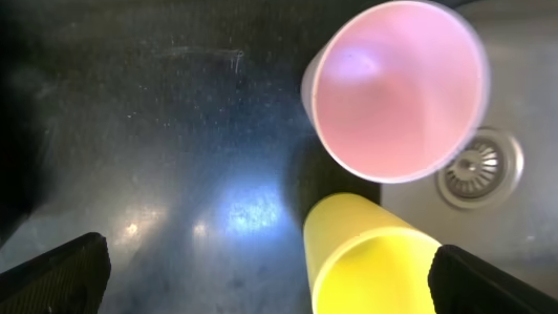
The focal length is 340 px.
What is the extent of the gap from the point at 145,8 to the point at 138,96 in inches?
2.11

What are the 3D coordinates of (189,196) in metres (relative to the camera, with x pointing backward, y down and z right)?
(-0.229, 0.027, -0.062)

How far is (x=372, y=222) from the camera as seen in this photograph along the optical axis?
18.4cm

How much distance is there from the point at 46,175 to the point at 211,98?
0.120m

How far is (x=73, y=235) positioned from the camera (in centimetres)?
22.0

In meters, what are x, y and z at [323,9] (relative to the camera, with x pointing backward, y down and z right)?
(-0.224, -0.096, 0.029)

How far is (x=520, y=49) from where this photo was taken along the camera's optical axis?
0.256 meters

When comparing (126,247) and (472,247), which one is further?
(472,247)

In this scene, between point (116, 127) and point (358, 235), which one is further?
point (116, 127)

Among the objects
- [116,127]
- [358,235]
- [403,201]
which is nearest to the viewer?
[358,235]

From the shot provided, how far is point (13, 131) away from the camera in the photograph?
202 millimetres

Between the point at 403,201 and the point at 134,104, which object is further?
the point at 403,201

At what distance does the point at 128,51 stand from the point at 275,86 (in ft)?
0.314

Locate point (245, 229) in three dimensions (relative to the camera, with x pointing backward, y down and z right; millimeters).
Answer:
(-240, 51, -24)

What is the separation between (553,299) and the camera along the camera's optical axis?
0.231 ft

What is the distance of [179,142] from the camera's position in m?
0.221

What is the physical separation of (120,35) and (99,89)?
0.037 m

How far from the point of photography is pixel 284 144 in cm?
23.5

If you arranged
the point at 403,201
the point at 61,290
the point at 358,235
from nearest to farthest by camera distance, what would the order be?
1. the point at 61,290
2. the point at 358,235
3. the point at 403,201

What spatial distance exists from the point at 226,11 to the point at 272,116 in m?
0.073

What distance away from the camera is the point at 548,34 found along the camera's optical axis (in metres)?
0.258

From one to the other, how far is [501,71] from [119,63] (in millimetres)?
267

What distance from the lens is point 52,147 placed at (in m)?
0.207
